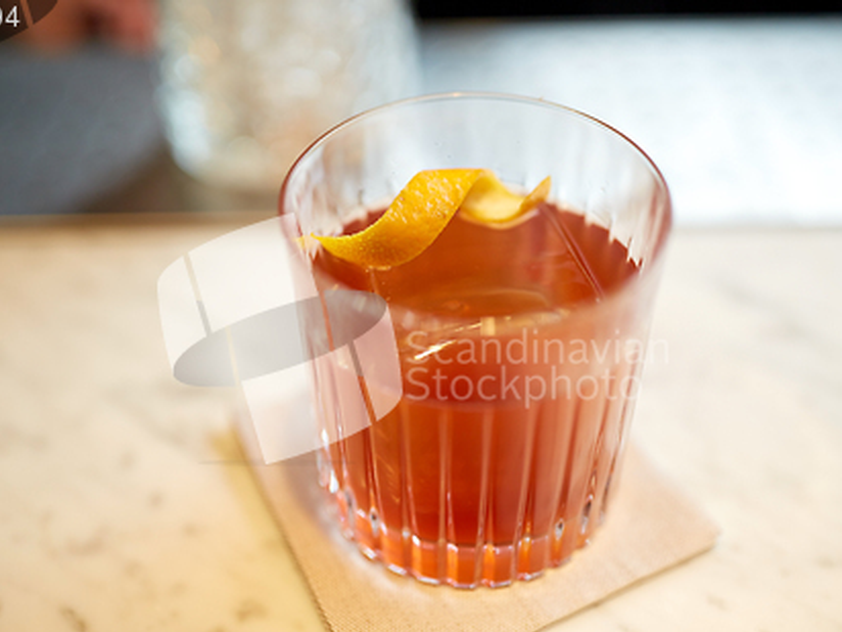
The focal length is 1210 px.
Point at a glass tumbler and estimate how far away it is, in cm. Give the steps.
Location: (489, 438)
Endpoints: (477, 585), (501, 95)
Apparent size = √((501 - 477)² + (585 - 95)²) = 491 px
Real size ≈ 11.8 cm
Depth = focal length × real size / apparent size = 1210 × 11.8 / 491 = 29.1 cm
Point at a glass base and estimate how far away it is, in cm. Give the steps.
Location: (464, 555)
Endpoints: (342, 532), (585, 545)
Apparent size = √((585 - 342)² + (545 - 532)²) = 243 px
Real size ≈ 6.0 cm
Depth = focal length × real size / apparent size = 1210 × 6.0 / 243 = 29.9 cm
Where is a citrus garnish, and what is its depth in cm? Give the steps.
Location: (434, 215)
Endpoints: (330, 252), (548, 178)
Apparent size = √((548 - 330)² + (252 - 178)²) = 230 px
Real size ≈ 5.6 cm
Depth = focal length × real size / apparent size = 1210 × 5.6 / 230 = 29.5 cm
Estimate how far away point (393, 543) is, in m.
0.301
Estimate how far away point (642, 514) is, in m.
0.314
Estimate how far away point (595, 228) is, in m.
0.309
